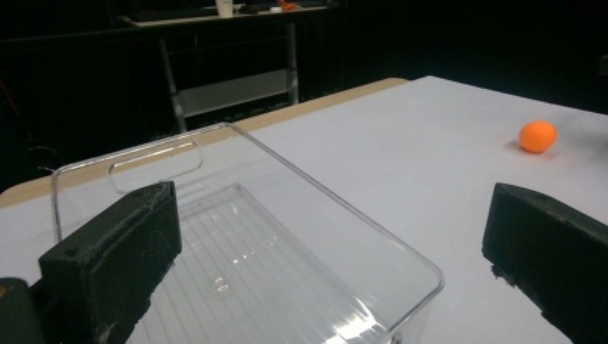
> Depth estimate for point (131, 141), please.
141.9 cm
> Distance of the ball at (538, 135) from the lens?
39.7 cm
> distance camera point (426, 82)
71.2 cm
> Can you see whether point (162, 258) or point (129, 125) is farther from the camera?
point (129, 125)
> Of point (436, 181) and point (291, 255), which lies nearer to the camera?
point (291, 255)
